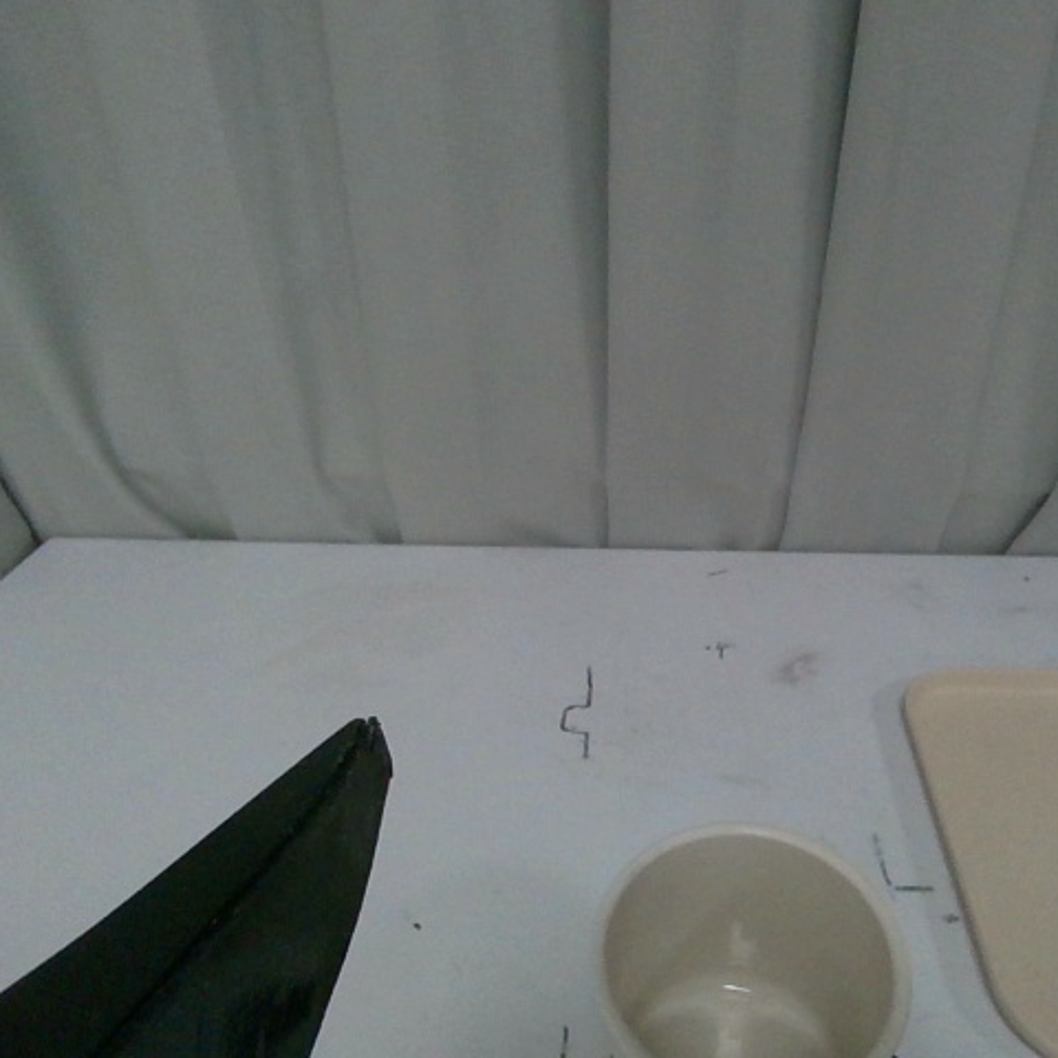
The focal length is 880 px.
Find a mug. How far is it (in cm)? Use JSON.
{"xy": [754, 959], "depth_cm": 33.5}
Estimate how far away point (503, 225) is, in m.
0.47
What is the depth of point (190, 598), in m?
0.56
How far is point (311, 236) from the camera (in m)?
0.48
